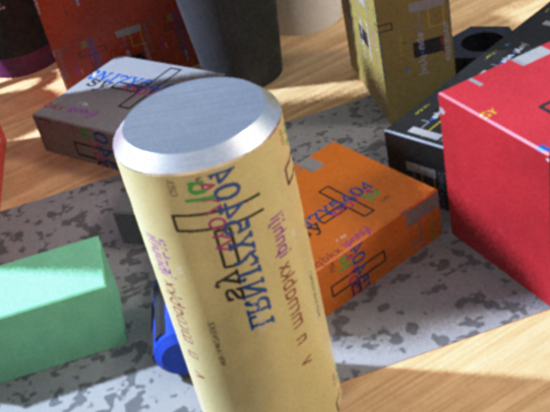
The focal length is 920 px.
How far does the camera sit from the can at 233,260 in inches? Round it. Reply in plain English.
11 in from the camera.
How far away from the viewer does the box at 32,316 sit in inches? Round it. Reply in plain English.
About 15 in from the camera.
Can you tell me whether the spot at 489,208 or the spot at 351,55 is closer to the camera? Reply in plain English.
The spot at 489,208, I think.
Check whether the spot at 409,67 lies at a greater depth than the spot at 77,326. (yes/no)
Yes.
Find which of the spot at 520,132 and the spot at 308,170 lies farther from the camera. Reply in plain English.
Farther: the spot at 308,170
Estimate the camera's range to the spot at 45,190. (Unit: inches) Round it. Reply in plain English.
That's 21 in.
